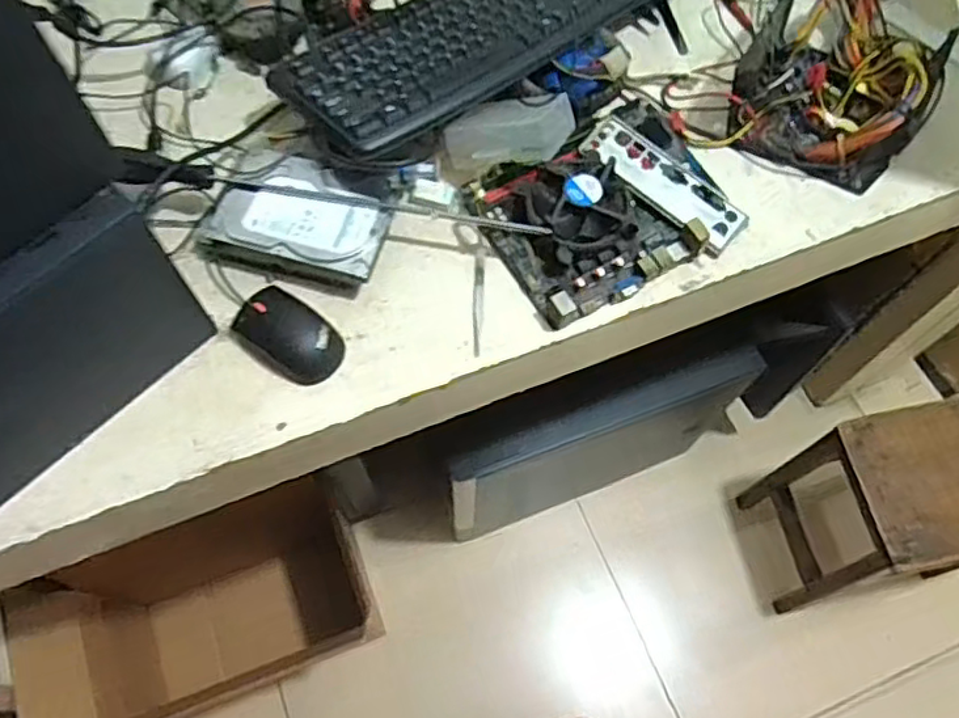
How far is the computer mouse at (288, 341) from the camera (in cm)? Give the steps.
Opposite edges: (244, 301), (335, 372)
True size across the line of sight ≈ 9.7 cm
Apparent size = √((335 - 244)² + (372 - 301)²) = 115 px
Focal length ≈ 750 px
Depth = focal length × true size / apparent size = 750 × 9.7 / 115 = 63.3 cm
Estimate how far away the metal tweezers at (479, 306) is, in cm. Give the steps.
Opposite edges: (480, 243), (475, 357)
True size across the line of sight ≈ 10.1 cm
Apparent size = √((480 - 475)² + (357 - 243)²) = 114 px
Depth = focal length × true size / apparent size = 750 × 10.1 / 114 = 66.4 cm
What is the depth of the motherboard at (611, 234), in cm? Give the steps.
Opposite edges: (502, 261), (700, 167)
True size across the line of sight ≈ 19.8 cm
Apparent size = √((700 - 502)² + (261 - 167)²) = 219 px
Depth = focal length × true size / apparent size = 750 × 19.8 / 219 = 67.8 cm
